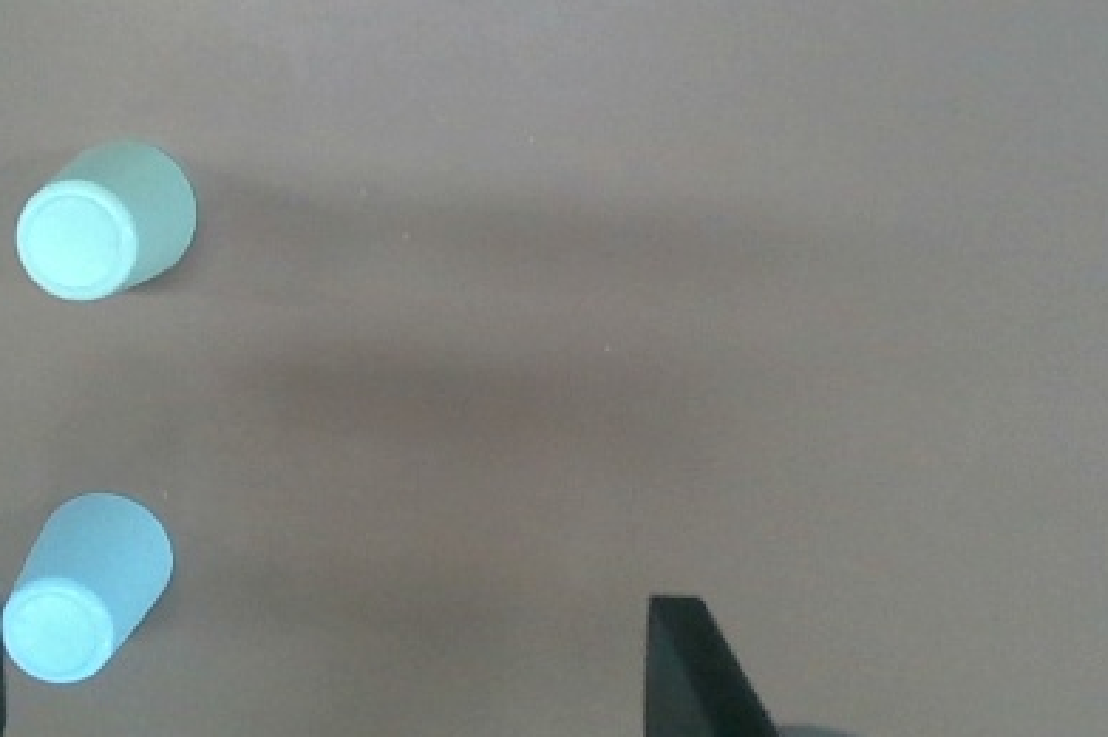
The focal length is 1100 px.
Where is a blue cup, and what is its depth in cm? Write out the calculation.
Position in the image: (111, 222)
Edge pixels: (74, 160), (136, 284)
Span in the image = √((136 − 74)² + (284 − 160)²) = 139 px
True span ≈ 6.7 cm
Distance = focal length × true span / span in the image = 1100 × 6.7 / 139 = 53.0 cm
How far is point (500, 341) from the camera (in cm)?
58.7
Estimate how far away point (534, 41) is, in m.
0.56
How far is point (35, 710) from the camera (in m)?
0.64
